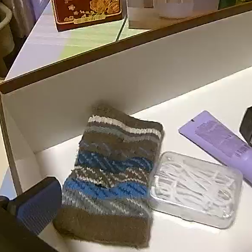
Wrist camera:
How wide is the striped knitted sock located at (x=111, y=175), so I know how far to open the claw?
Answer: about 7.8 cm
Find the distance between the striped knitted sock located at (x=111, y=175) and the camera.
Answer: about 30.9 cm
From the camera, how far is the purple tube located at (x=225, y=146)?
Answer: about 33.0 cm
